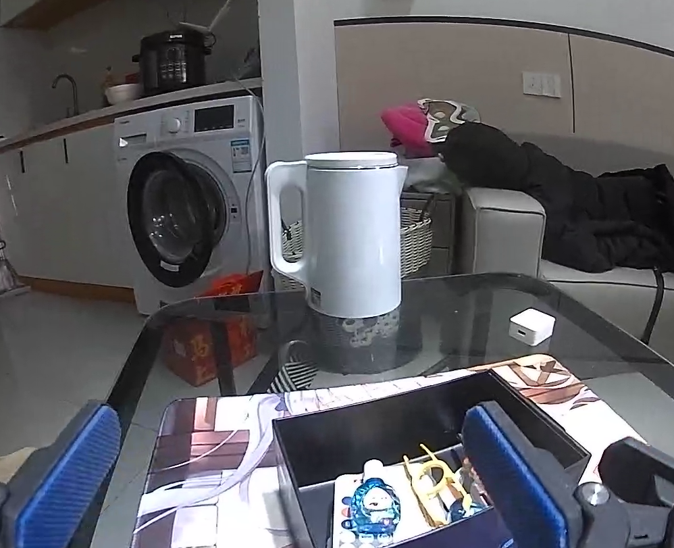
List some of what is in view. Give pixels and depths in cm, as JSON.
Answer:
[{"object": "blue charm", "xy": [376, 507], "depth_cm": 21.6}]

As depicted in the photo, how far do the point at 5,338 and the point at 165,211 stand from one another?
0.953 meters

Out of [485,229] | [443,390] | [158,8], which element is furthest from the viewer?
[158,8]

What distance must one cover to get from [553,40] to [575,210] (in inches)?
34.52

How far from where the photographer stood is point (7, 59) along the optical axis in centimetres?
168.0

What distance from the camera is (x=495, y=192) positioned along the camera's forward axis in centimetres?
113.5

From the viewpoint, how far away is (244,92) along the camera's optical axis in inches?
50.43

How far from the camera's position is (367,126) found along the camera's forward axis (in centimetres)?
171.9

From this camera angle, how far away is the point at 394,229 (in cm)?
59.1

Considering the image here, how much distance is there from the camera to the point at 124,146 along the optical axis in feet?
4.489

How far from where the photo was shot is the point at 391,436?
307 millimetres

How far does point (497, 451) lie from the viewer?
9.2 cm

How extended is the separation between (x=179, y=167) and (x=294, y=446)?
113.4 centimetres

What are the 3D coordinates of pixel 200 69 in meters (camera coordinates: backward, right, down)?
(-1.476, -0.532, -0.835)

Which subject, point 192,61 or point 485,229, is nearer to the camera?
point 485,229

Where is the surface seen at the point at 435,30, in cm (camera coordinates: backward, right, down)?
(-153.2, 45.0, -103.8)

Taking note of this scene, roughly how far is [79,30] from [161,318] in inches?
93.29
